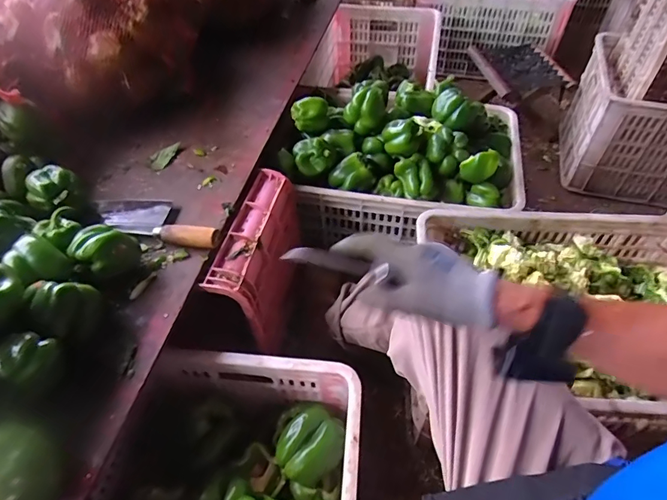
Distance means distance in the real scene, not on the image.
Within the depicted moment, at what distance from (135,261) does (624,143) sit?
1.17m

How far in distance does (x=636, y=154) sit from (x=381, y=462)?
1.00 metres

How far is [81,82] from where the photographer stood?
763 millimetres

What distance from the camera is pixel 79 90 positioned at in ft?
2.51

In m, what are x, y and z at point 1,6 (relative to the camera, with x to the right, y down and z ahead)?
(-0.568, -0.416, 0.738)

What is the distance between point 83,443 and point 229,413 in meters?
0.21

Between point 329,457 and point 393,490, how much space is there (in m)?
0.24

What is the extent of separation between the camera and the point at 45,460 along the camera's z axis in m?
0.34

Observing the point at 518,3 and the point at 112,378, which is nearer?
the point at 112,378

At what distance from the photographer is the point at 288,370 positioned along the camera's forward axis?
611mm

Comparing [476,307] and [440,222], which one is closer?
[476,307]

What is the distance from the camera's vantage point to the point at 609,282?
2.389 feet

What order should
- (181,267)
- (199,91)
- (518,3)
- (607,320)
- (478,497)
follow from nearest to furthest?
(607,320) → (478,497) → (181,267) → (199,91) → (518,3)

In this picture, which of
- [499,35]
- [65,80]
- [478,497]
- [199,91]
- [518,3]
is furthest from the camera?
[499,35]

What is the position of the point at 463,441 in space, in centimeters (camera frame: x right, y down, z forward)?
(13.3, 19.5, 44.1)

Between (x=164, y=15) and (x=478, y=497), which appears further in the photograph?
(x=164, y=15)

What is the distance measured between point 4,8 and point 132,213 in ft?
1.38

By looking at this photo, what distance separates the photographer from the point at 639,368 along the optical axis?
36.7 cm

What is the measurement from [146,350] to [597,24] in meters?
2.14

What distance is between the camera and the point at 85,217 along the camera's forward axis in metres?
0.71

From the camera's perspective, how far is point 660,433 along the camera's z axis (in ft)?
2.05

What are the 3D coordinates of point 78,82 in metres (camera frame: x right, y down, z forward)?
(-0.450, -0.295, 0.762)

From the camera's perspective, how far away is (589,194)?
122.3 centimetres
